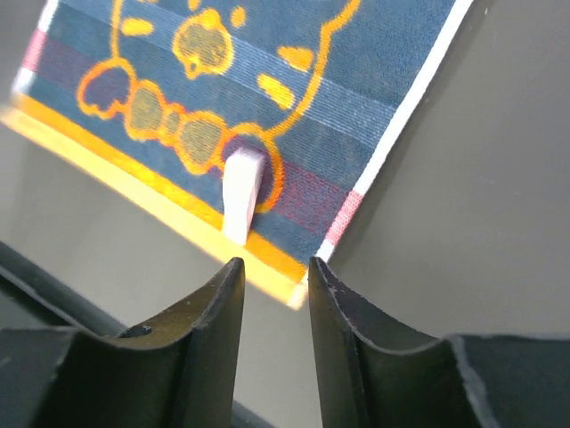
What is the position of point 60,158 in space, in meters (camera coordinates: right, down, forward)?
(-0.171, -0.045, 0.263)

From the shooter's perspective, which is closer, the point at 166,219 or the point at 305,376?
the point at 305,376

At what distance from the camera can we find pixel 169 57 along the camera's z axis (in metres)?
0.22

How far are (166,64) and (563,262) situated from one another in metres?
0.24

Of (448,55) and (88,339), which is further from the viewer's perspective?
(448,55)

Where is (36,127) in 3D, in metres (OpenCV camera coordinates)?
(-0.191, -0.069, 0.266)

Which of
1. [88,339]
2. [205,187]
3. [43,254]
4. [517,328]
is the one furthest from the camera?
[43,254]

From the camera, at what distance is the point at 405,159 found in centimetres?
17.8

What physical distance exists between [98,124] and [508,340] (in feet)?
0.89

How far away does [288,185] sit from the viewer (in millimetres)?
197

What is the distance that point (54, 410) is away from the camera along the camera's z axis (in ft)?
0.10

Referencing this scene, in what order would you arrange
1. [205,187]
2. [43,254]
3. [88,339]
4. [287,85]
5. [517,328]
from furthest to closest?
[43,254] > [205,187] > [287,85] > [517,328] > [88,339]

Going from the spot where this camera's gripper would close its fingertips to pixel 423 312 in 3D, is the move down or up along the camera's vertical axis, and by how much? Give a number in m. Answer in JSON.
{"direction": "down", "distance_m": 0.029}

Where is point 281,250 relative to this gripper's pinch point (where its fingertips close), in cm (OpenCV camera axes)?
(0.2, -0.1, 5.2)

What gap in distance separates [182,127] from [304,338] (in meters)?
0.15

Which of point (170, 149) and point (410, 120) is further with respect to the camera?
point (170, 149)

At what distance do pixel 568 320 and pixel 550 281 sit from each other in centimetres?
1.9

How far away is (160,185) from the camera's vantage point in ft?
0.75

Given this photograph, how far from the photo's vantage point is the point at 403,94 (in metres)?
0.17

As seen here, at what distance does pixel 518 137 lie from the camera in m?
0.16

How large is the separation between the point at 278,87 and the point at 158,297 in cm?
15.9

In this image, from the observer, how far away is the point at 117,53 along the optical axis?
231mm

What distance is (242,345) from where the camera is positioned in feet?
0.72

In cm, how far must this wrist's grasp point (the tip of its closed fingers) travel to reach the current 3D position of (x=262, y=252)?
5.7

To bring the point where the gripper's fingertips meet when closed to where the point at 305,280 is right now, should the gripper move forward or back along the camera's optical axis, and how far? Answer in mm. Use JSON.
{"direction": "forward", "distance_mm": 48}

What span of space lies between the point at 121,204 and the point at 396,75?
0.20 meters

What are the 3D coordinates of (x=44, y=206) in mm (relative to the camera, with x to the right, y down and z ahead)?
(-189, -8, 272)
